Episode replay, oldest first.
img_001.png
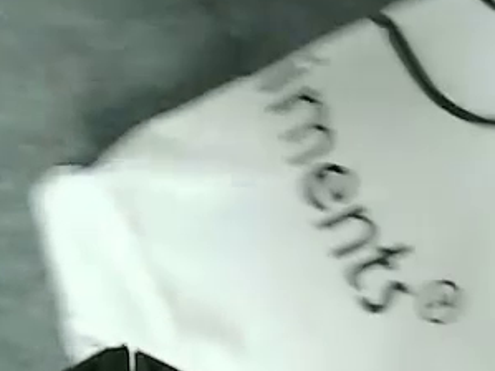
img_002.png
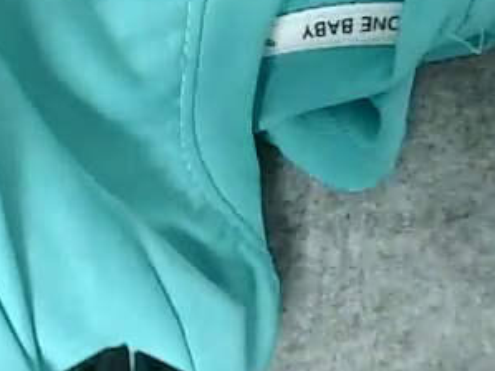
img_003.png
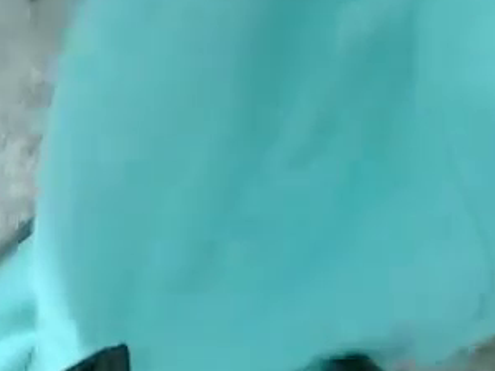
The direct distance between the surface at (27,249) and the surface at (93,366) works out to 8.8 centimeters.
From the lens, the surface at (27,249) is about 20.0 centimeters away.
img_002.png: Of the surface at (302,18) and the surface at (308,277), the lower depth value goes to the surface at (302,18).
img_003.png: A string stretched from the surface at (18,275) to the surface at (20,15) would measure 6.9 centimeters.
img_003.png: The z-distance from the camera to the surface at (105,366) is 12.1 centimeters.
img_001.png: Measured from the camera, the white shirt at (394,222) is 21.6 centimeters away.
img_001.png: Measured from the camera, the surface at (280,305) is 21.7 centimeters away.
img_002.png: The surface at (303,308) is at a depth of 22.2 centimeters.
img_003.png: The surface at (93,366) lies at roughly 12.0 centimeters from the camera.
